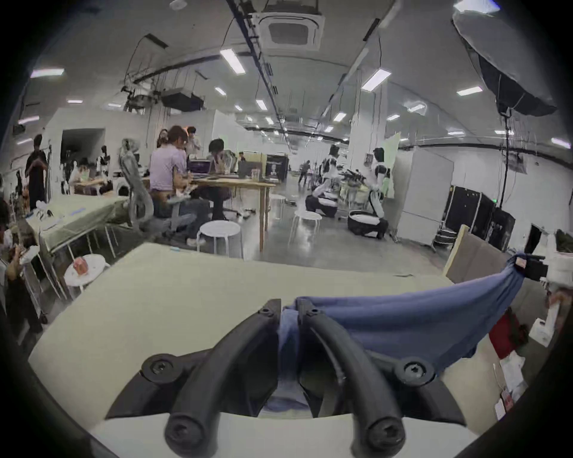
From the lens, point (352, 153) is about 4.9 m away.
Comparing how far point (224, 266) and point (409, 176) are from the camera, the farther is point (409, 176).
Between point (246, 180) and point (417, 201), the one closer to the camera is point (246, 180).
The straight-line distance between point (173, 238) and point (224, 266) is 1.1 m.
